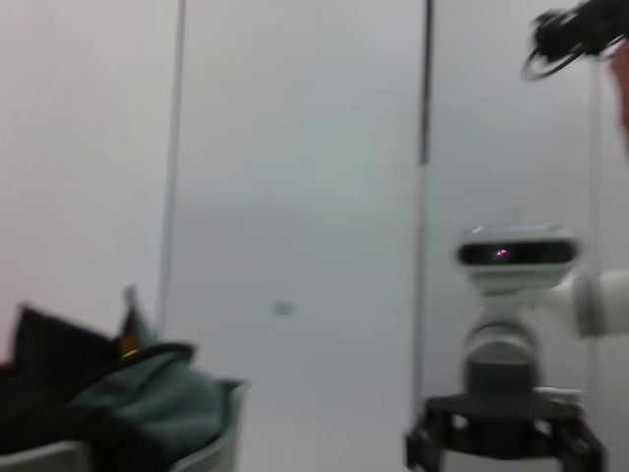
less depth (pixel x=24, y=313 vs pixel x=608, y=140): Pixel x=24, y=313.
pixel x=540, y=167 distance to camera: 124 cm.
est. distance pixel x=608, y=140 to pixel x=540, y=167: 14 cm.
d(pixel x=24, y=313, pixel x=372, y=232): 50 cm.
